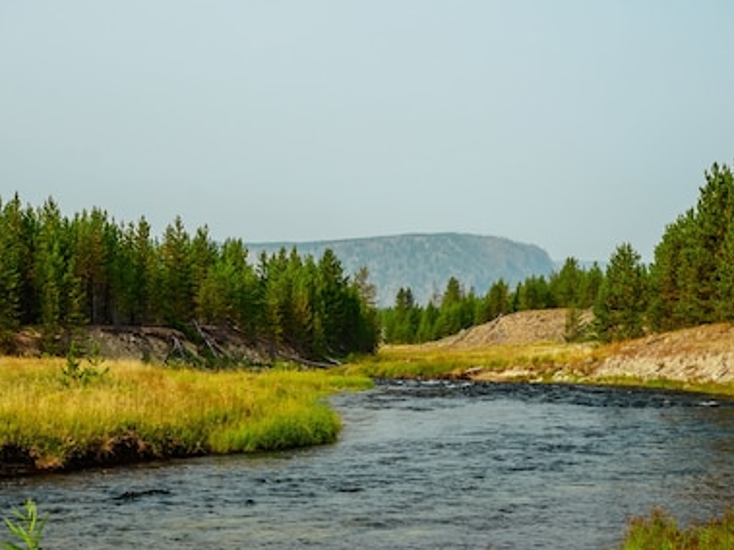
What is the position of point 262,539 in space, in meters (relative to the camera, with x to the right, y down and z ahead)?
(-2.03, 5.14, 16.50)

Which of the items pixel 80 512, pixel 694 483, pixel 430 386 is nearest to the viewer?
pixel 80 512

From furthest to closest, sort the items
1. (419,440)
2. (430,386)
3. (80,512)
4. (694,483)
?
(430,386) > (419,440) > (694,483) > (80,512)

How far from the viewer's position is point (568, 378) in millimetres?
72735

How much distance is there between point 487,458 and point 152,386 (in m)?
14.2

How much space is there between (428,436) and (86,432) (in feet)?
46.1

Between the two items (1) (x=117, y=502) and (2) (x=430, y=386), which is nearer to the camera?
(1) (x=117, y=502)

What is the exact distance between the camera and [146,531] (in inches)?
669

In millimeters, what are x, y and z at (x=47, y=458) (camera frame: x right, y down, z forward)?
(-8939, 5126, 23851)

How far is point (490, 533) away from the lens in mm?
17135

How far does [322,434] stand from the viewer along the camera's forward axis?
1266 inches

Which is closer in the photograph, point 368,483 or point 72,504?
point 72,504

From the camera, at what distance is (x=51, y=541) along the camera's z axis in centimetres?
1604

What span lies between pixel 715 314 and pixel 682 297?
4808 mm

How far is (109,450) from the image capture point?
83.5 ft

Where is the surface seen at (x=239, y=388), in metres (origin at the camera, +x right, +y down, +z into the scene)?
(-6.01, 5.34, 40.09)

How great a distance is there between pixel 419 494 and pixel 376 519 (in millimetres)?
3342

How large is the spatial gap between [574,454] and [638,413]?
15376 millimetres

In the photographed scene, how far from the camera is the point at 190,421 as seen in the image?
2897cm

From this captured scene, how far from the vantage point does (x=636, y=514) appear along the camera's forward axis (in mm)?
18754

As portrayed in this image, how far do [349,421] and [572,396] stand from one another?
21005 millimetres

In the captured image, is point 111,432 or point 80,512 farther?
point 111,432

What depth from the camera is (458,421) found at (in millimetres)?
40500
